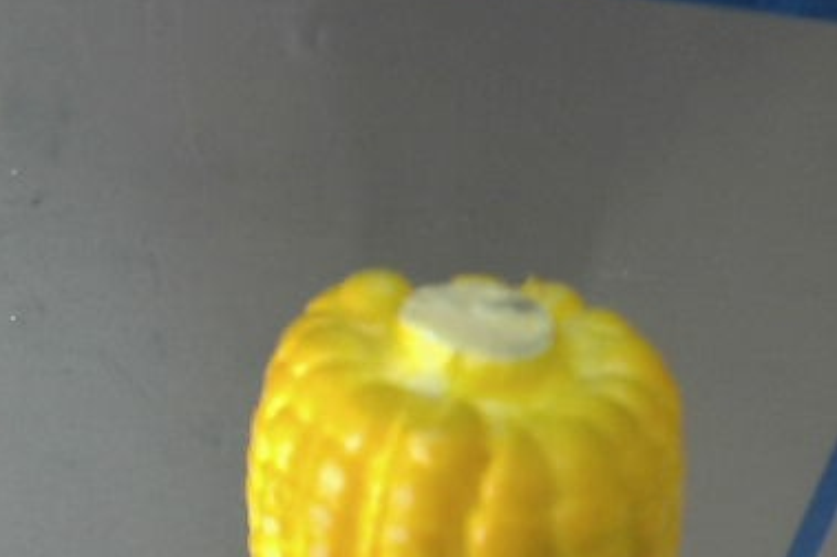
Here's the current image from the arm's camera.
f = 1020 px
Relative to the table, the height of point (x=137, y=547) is 0 cm.
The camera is 20 cm above the table.
